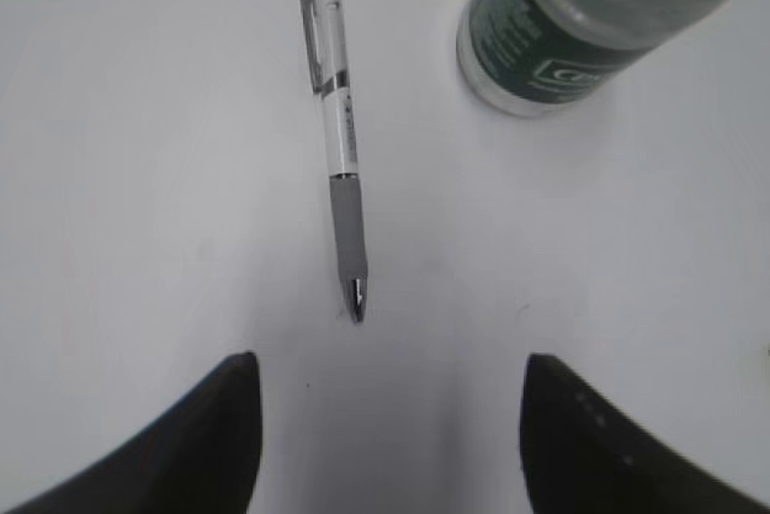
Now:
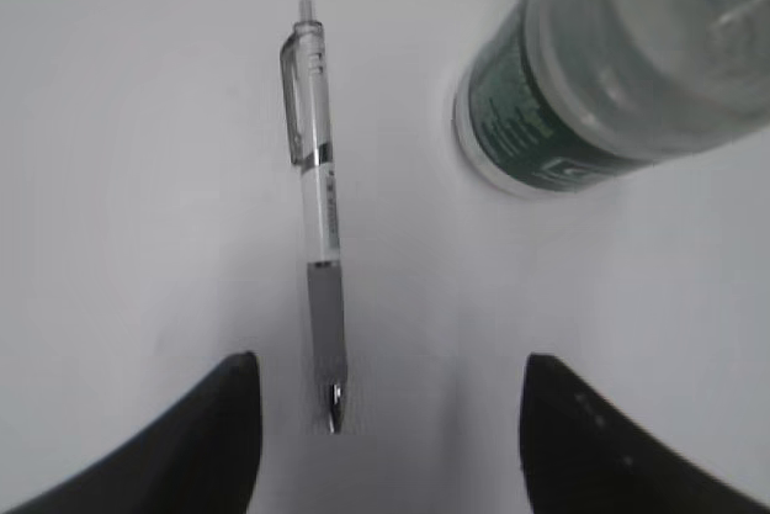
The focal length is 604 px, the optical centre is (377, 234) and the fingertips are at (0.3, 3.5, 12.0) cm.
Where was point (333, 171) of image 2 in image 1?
[350, 95]
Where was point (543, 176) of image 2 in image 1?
[538, 85]
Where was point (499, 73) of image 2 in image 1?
out of view
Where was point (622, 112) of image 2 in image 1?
[608, 3]
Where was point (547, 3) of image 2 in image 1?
out of view
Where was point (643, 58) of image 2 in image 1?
out of view
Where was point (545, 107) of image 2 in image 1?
[534, 8]
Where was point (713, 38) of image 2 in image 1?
out of view
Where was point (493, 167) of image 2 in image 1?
[494, 86]
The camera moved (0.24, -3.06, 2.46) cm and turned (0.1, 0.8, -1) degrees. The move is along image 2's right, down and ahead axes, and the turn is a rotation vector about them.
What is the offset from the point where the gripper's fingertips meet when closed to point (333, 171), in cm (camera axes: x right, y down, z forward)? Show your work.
Same point in image 1: (350, 95)
Lens distortion: small
Corrected for the turn = (350, 95) rotated by (-0.1, -0.8, 1) degrees = (344, 95)
Shift in y = 95 - 171 = -76 px
Pixels from centre = 95 - 234 = -139 px
Depth = (focal length * move down - pixels from centre * move ahead) / shift = (604 * (-3.06) - (-139) * 2.46) / (-76) = (-1848.24 - (-341.94)) / (-76) = -1506.3 / (-76) = 19.8 cm
Right of the camera = (x - centre x) * depth / focal length = (333 - 377) * 19.8 / 604 = -1.4 cm
Down from the camera = (y - centre y) * depth / focal length = (171 - 234) * 19.8 / 604 = -2.1 cm
From the fingertips = (right, down, depth) - fingertips = (-1.4, -2.1, 19.8) - (0.3, 3.5, 12.0) = (-1.7, -5.6, 7.8) cm
Between the fingers? no
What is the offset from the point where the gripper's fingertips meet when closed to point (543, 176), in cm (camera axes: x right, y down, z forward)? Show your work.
Same point in image 1: (538, 85)
Lens distortion: small
Corrected for the turn = (538, 85) rotated by (-0.1, -0.8, 1) degrees = (531, 89)
Shift in y = 89 - 176 = -87 px
Pixels from centre = 89 - 234 = -145 px
Depth = (focal length * move down - pixels from centre * move ahead) / shift = (604 * (-3.06) - (-145) * 2.46) / (-87) = (-1848.24 - (-356.7)) / (-87) = -1491.54 / (-87) = 17.1 cm
Right of the camera = (x - centre x) * depth / focal length = (543 - 377) * 17.1 / 604 = 4.7 cm
Down from the camera = (y - centre y) * depth / focal length = (176 - 234) * 17.1 / 604 = -1.6 cm
From the fingertips = (right, down, depth) - fingertips = (4.7, -1.6, 17.1) - (0.3, 3.5, 12.0) = (4.4, -5.1, 5.1) cm
Between the fingers? no
